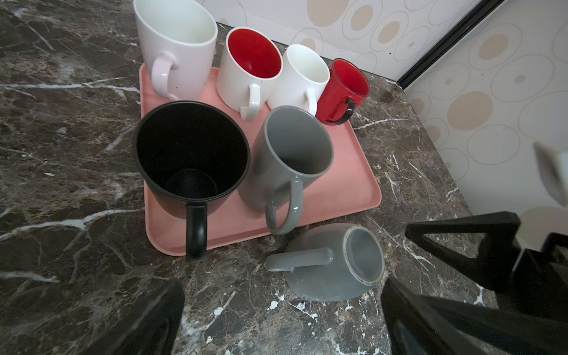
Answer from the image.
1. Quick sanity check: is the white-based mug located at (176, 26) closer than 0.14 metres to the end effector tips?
no
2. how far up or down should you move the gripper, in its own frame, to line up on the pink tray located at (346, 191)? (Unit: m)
The up/down offset of the pink tray located at (346, 191) from the tool axis, in the end effector's frame, is 0.09 metres down.
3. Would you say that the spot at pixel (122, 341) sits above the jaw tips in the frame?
No.
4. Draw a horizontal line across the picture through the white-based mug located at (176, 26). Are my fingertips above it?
No.
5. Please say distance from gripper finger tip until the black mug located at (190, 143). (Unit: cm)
Close to 17 centimetres.
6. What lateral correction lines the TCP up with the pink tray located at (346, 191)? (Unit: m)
Maybe 0.12 metres to the right.
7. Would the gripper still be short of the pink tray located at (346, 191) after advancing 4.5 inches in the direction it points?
yes
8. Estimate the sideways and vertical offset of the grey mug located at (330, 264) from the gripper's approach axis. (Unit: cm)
The in-plane displacement from the gripper axis to the grey mug located at (330, 264) amounts to 5 centimetres to the right and 7 centimetres down.
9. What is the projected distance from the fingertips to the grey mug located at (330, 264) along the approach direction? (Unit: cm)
7 centimetres in the pointing direction.
